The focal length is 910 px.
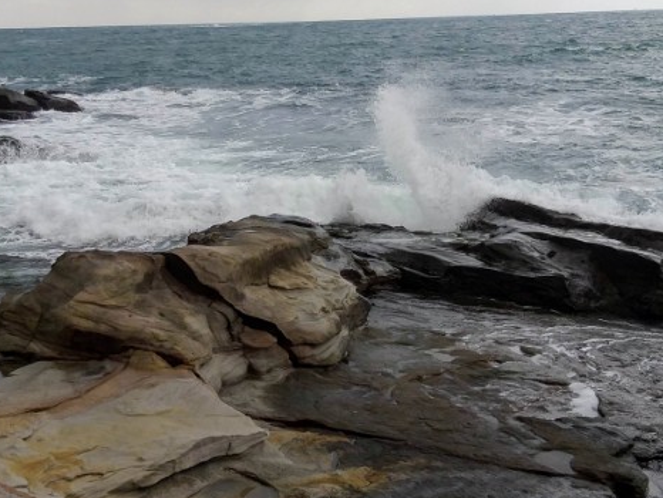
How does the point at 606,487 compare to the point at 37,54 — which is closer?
the point at 606,487

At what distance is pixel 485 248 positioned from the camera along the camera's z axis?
9.85m

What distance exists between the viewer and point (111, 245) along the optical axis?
1228 centimetres

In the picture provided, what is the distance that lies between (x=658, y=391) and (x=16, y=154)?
15046 mm

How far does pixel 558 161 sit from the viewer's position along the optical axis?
18280 mm

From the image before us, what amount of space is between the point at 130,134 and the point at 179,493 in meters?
20.0

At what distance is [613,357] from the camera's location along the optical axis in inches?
307

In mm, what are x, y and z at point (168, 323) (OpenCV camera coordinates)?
(-1141, 521, 6393)

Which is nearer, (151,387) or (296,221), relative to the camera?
(151,387)

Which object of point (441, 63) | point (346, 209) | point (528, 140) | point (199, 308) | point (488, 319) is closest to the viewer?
point (199, 308)

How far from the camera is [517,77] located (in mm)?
35838

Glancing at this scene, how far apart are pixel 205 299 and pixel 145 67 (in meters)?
44.9

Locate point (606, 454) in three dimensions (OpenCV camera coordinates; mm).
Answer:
(1769, 1320, 5921)

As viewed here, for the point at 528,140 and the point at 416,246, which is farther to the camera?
the point at 528,140

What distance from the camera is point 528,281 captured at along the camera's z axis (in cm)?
930

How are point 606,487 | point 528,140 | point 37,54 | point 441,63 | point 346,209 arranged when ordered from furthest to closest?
point 37,54, point 441,63, point 528,140, point 346,209, point 606,487

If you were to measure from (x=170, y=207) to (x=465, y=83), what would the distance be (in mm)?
22817

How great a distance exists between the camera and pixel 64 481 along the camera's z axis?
4.69 m

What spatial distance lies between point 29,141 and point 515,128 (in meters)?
11.5

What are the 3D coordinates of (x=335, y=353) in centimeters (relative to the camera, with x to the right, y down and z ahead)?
(3, 82, 721)

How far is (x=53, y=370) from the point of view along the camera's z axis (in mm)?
6031

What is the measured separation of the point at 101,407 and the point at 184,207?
8.53m

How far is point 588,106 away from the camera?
2648cm
